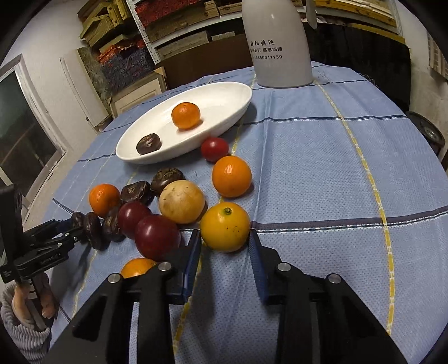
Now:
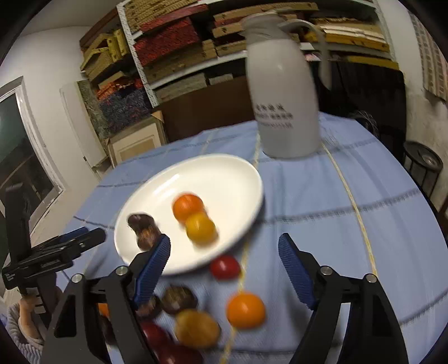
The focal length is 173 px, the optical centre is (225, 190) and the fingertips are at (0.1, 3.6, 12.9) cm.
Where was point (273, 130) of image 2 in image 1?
[265, 61]
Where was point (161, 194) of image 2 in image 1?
[161, 118]
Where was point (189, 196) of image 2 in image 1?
[187, 103]
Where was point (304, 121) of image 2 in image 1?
[294, 54]
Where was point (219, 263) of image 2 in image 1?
[209, 143]
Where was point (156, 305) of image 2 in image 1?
[146, 190]
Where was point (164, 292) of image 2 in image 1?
[154, 176]
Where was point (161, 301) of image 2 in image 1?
[150, 185]
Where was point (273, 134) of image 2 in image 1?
[265, 65]
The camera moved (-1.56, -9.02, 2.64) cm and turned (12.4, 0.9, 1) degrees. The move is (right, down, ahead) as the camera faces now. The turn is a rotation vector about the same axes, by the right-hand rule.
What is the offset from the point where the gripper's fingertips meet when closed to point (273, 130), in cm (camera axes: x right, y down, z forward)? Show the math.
In image 1: (265, 61)
Lens distortion: too large to triangulate
Depth by eye ≈ 30.7 cm
Right of the camera ≈ 9.3 cm
Down from the camera ≈ -11.6 cm
From the fingertips = (right, down, depth) − fingertips = (9.3, -11.6, 30.7) − (0.1, 3.6, 12.9) = (9.2, -15.2, 17.8) cm
Between the fingers? no
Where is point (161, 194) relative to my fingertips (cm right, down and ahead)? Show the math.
In image 1: (161, 118)
Lens distortion: too large to triangulate
Depth by eye ≈ 34.1 cm
Right of the camera ≈ -13.3 cm
Down from the camera ≈ 0.8 cm
From the fingertips = (right, down, depth) − fingertips = (-13.3, 0.8, 34.1) − (0.1, 3.6, 12.9) = (-13.4, -2.8, 21.2) cm
Between the fingers? no
